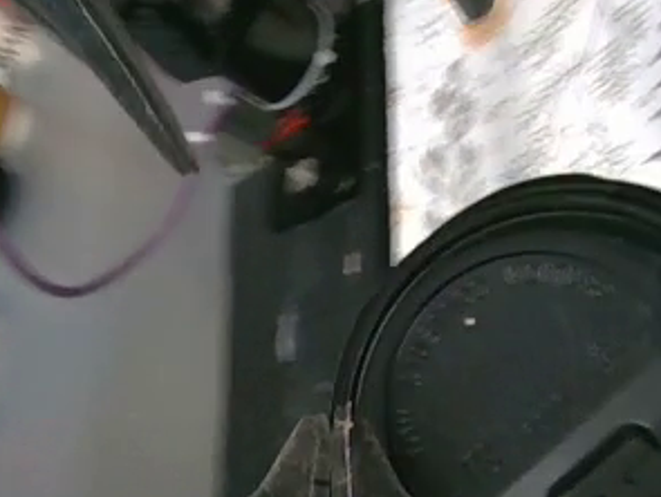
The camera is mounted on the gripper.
<question>I want the one farther from the camera, the point at [245, 242] or the point at [635, 157].
A) the point at [245, 242]
B) the point at [635, 157]</question>
<answer>A</answer>
<question>Relative to the camera, is the point at [41, 473] farther off than the point at [5, 182]?
A) No
B) Yes</question>
<answer>A</answer>
<question>How far into the scene is the point at [399, 401], counting from the camera?
A) 67.2 cm
B) 15.6 cm
C) 25.4 cm
D) 41.4 cm</question>
<answer>B</answer>
<question>Estimate the distance between the camera and the point at [66, 1].
A) 80.4 cm
B) 171.8 cm
C) 17.6 cm
D) 37.7 cm</question>
<answer>C</answer>
<question>From where this photo was taken, how far away is the point at [243, 43]?
A) 80.3 cm
B) 47.5 cm
C) 135.7 cm
D) 229.3 cm</question>
<answer>B</answer>
